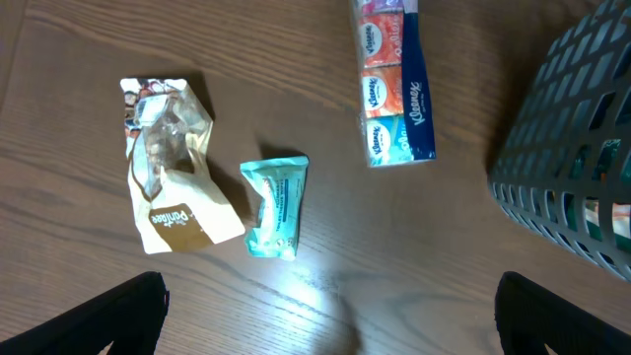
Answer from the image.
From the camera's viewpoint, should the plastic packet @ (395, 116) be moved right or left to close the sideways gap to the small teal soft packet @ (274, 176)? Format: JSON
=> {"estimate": "left"}
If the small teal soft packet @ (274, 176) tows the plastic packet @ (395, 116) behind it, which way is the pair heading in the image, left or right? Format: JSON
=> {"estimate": "left"}
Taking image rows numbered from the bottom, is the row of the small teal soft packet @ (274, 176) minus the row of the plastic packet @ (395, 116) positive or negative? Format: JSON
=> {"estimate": "negative"}
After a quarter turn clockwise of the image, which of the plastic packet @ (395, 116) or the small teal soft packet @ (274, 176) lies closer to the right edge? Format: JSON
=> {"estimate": "the plastic packet"}
